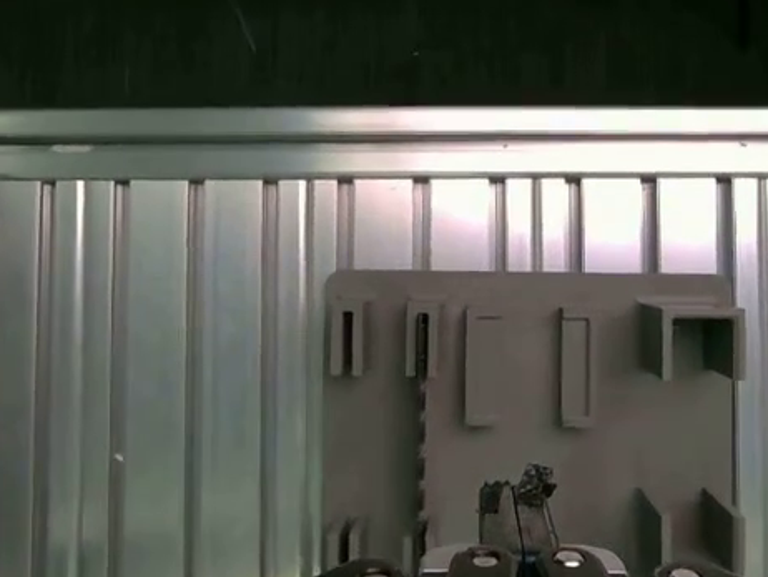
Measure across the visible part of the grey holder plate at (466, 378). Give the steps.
Real span: about 20.8 cm
Edges: (324, 419), (731, 424)
Apparent span = sqrt((731 - 324)^2 + (424 - 419)^2) = 407 px
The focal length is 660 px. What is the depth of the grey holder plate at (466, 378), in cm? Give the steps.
Depth = focal length * real span / apparent span = 660 * 20.8 / 407 = 33.7 cm
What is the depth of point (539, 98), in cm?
116.8
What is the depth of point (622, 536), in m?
0.332
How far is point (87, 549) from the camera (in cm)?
33.8
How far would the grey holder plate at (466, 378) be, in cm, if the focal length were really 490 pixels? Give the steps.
Depth = focal length * real span / apparent span = 490 * 20.8 / 407 = 25.0 cm
